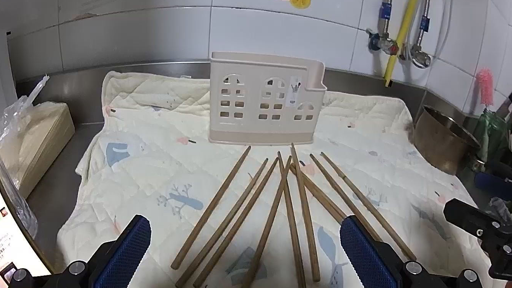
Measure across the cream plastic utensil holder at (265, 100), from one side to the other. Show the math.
True size ≈ 15.6 cm
Edges: (266, 144), (269, 55)
Apparent size = √((269 − 266)² + (144 − 55)²) = 89 px
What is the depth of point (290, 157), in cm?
37.2
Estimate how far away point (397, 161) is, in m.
0.402
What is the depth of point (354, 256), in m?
0.089
